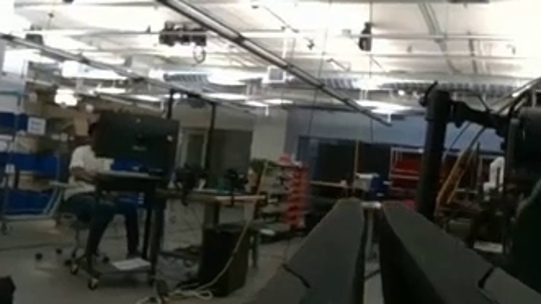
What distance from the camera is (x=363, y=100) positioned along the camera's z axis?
586.9cm

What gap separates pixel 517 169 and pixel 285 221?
5.434 meters

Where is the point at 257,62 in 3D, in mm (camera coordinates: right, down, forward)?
(-135, -1020, 6062)

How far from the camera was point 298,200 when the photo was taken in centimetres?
580.9

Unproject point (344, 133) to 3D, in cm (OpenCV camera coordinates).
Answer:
(83.6, -21.3, 590.0)

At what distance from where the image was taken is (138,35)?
241.41 inches

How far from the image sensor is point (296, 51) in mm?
5967

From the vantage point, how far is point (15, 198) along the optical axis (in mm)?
5640

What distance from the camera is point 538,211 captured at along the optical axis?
35.8cm

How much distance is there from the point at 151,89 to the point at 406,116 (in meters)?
2.920

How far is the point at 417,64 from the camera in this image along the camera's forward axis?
18.666ft

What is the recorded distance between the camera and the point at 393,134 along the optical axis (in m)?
5.729

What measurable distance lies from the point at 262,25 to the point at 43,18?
95.51 inches

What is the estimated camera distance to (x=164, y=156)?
4.619 m

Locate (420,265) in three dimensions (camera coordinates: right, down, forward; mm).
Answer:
(22, 16, 75)

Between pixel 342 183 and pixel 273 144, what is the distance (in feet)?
3.084

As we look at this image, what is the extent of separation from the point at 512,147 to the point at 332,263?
1.351 feet

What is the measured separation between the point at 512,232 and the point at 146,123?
4.385 metres
